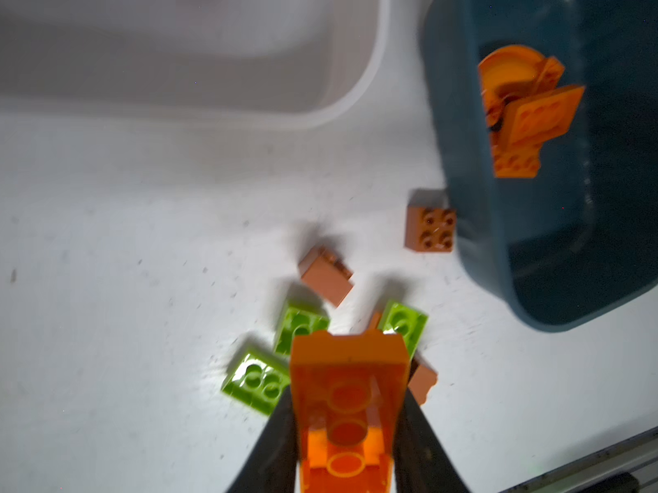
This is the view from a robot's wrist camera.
Question: depth of pixel [499, 305] relative to pixel [126, 43], how much more
Answer: Approx. 8 cm

Question: depth of pixel [615, 294] relative to the orange plate located at [347, 384], how much more
Answer: Approx. 12 cm

Question: depth of pixel [650, 466] relative to pixel [620, 37], how much more
Answer: Approx. 13 cm

Question: What's the distance from my viewpoint to pixel [256, 362]?
Answer: Approx. 21 cm

Question: Say the depth of pixel [228, 252].
Answer: Approx. 20 cm

